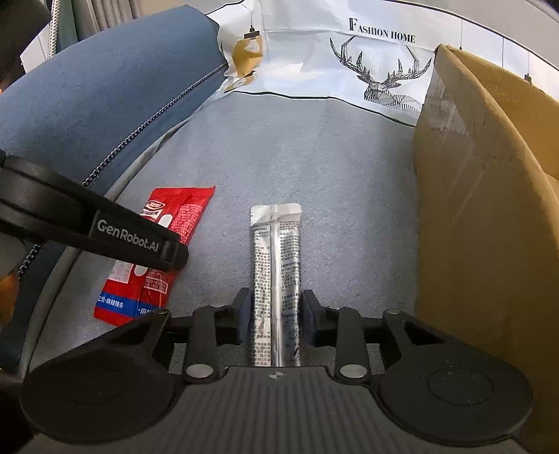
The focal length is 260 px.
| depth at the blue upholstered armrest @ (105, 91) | 20cm |
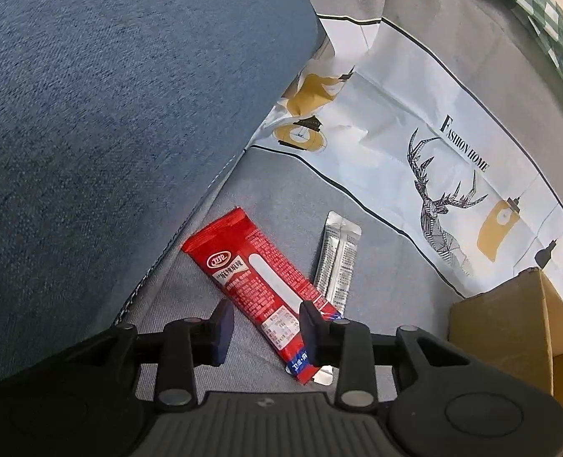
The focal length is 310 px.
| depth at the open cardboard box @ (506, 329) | 25cm |
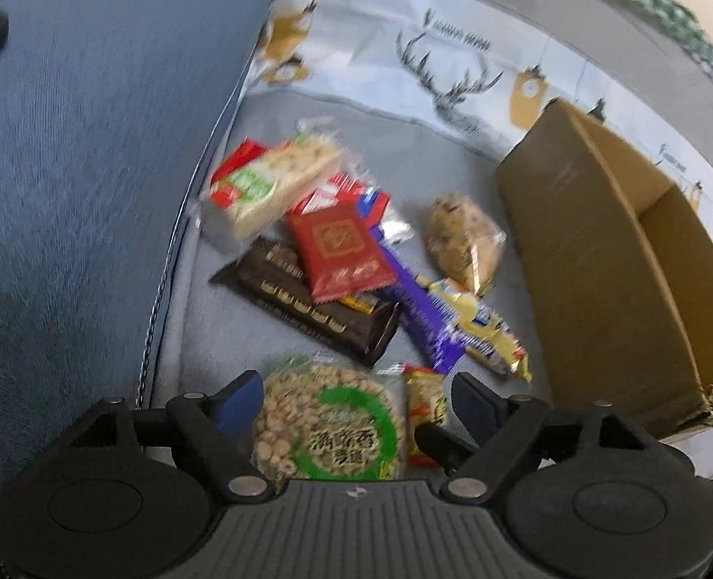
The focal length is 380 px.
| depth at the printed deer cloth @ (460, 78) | 48cm |
